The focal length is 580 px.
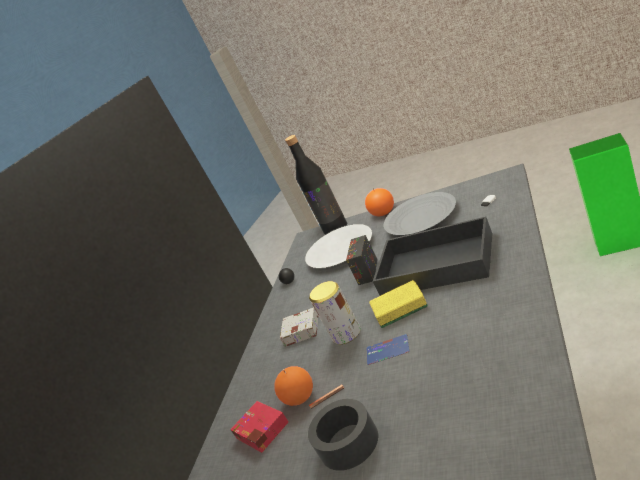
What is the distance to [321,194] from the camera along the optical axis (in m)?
1.60

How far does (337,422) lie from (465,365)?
0.24 m

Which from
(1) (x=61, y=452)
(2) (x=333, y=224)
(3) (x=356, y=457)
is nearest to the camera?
(3) (x=356, y=457)

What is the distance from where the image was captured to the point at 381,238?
1512 mm

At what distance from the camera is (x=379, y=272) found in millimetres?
1296

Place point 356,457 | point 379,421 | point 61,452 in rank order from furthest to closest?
point 61,452, point 379,421, point 356,457

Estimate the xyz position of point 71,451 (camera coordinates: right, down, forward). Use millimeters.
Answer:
(-460, 392, 1066)

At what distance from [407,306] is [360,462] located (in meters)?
0.36

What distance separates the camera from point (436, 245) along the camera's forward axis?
1357mm

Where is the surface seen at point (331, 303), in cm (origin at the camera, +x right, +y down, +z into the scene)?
(2.3, 12.7, 114.8)

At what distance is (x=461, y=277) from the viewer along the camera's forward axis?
119.3cm

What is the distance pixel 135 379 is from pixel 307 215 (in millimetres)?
1705

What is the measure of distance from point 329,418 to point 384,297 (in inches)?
12.78

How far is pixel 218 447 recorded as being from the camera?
109.8 cm

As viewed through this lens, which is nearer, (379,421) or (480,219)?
(379,421)

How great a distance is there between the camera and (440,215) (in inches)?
57.83

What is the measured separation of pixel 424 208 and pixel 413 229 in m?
0.10

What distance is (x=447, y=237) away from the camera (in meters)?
1.34

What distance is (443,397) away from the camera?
0.96 metres

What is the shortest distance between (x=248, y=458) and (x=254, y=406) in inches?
4.03

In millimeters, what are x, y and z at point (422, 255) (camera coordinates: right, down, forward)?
(240, 36, 1348)

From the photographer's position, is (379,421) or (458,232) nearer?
(379,421)
